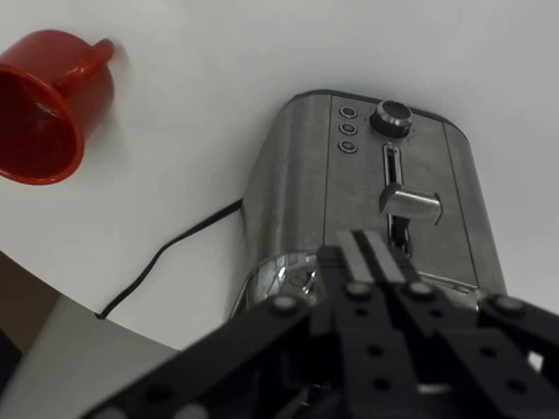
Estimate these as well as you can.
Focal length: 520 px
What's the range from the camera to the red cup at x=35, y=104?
40.1 cm, roughly.
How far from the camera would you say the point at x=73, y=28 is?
The depth is 37.8 cm.
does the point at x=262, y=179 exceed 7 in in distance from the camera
Yes.
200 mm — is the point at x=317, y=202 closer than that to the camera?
No.
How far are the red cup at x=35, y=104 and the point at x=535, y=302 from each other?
The distance is about 48.4 cm.
